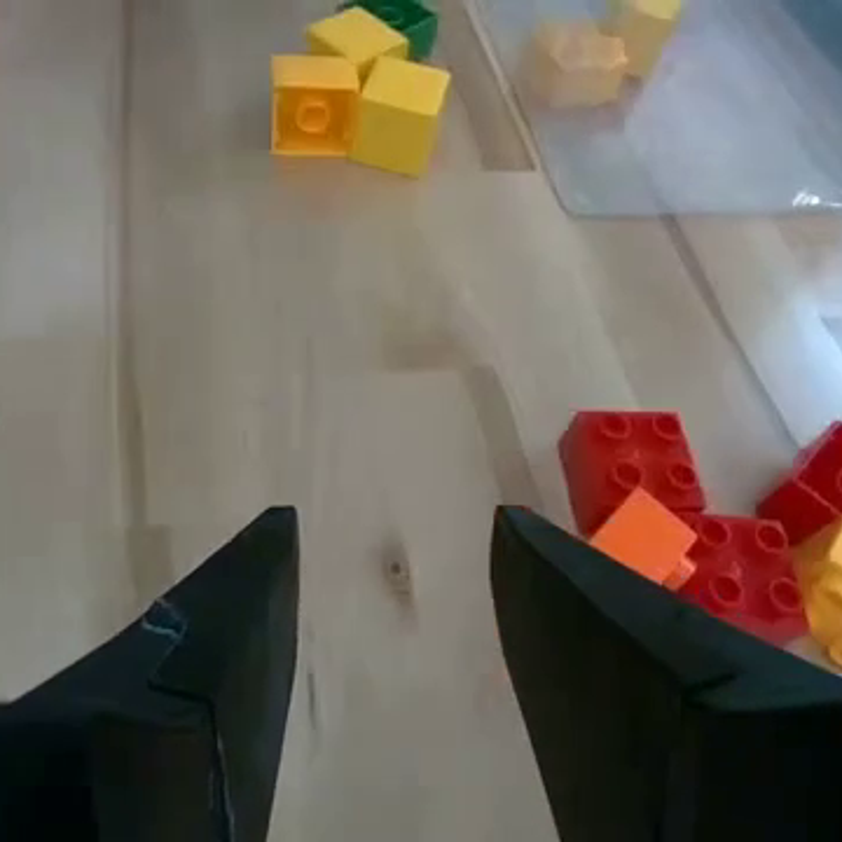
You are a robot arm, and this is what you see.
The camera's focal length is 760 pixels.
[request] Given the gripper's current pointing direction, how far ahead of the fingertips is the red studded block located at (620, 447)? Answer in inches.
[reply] About 4.1 in.
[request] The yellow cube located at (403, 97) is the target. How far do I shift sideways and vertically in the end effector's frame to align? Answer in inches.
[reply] 0.5 in right; 2.7 in up.
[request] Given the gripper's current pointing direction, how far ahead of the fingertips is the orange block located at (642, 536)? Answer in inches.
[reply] About 2.8 in.
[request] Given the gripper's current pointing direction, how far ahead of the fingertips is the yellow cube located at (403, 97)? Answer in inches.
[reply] About 8.4 in.
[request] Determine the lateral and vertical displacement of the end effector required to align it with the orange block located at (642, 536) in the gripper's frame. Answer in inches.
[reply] 2.5 in right; 1.5 in down.
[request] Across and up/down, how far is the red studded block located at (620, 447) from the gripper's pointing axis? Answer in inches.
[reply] 2.7 in right; 1.1 in down.
